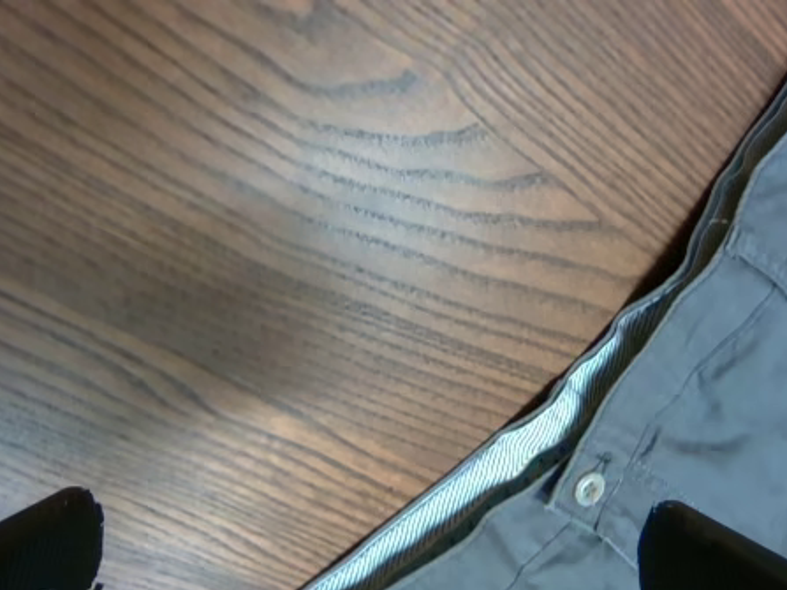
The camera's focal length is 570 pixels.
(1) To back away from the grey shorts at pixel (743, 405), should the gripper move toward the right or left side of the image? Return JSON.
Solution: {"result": "left"}
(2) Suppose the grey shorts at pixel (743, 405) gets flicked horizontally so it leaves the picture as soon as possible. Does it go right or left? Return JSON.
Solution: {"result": "right"}
